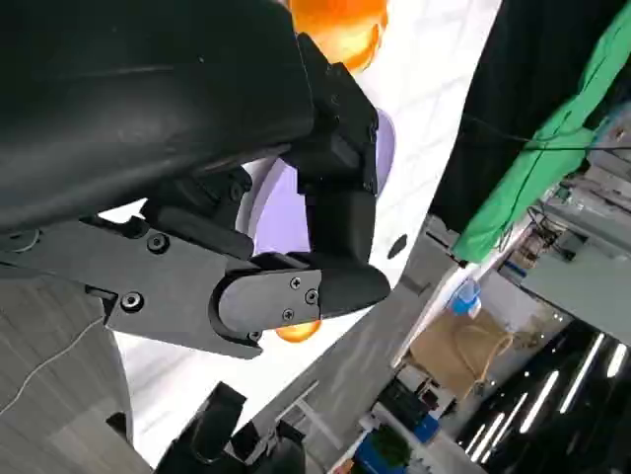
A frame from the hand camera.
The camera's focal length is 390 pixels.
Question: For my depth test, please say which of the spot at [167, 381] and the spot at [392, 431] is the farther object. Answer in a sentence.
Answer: It's the spot at [392, 431].

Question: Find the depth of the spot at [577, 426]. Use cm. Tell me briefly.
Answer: Depth: 390 cm.

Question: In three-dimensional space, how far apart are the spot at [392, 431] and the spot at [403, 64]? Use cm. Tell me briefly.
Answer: Close to 589 cm.

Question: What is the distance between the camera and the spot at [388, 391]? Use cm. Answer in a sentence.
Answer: The depth is 566 cm.

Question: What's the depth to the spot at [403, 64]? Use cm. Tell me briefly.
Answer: Approximately 38 cm.

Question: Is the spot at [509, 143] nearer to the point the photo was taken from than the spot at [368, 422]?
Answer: Yes

